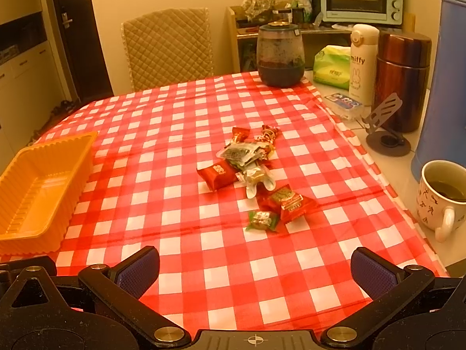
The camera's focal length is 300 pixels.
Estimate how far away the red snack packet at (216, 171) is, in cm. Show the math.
Physical size ≈ 3.8 cm
Opposite edges: (213, 164), (223, 186)
Apparent size = √((223 − 213)² + (186 − 164)²) = 24 px
Distance = focal length × physical size ÷ apparent size = 300 × 3.8 ÷ 24 = 47.5 cm
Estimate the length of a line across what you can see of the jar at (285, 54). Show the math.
Physical size ≈ 12.3 cm
Opposite edges: (256, 54), (304, 54)
Apparent size = 304 − 256 = 48 px
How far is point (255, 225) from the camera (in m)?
0.374
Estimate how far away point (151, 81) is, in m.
1.347
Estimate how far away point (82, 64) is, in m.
2.833
